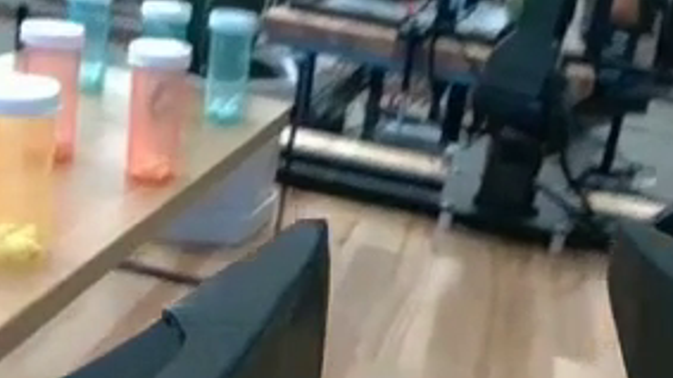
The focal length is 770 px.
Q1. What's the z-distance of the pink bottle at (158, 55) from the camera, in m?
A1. 0.332m

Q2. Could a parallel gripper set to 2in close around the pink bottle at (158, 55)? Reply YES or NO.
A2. YES

